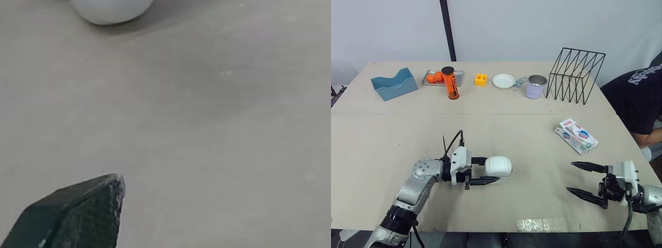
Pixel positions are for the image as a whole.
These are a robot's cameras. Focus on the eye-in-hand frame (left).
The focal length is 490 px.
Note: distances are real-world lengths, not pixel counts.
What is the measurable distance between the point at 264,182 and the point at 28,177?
83 millimetres

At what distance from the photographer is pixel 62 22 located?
258mm

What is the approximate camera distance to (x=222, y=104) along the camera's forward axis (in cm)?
19.1

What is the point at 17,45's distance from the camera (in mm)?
248

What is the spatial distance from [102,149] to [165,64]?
0.06 meters

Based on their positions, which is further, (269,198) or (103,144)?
(103,144)

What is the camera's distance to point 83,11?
0.25 meters

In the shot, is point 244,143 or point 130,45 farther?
point 130,45

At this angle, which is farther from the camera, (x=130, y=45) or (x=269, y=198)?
(x=130, y=45)

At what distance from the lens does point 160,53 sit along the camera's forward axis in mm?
225

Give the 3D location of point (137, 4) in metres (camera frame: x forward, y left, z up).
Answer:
(0.242, 0.013, 0.058)

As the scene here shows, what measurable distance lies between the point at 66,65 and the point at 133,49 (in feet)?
0.10

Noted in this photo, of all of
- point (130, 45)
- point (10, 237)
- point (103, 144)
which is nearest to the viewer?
point (10, 237)

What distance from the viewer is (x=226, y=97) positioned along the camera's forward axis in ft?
0.64

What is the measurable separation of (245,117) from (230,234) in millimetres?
55

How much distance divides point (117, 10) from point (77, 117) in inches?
2.64

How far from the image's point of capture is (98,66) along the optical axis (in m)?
0.23

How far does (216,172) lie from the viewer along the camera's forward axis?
6.49 inches

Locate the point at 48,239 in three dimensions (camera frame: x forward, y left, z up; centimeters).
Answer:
(7.1, 1.6, -1.6)

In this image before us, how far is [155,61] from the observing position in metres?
0.22

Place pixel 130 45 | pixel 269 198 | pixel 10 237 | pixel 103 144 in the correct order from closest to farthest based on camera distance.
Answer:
pixel 10 237 < pixel 269 198 < pixel 103 144 < pixel 130 45

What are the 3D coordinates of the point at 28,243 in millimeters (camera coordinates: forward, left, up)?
(71, 19, -17)

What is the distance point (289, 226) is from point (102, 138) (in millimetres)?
80
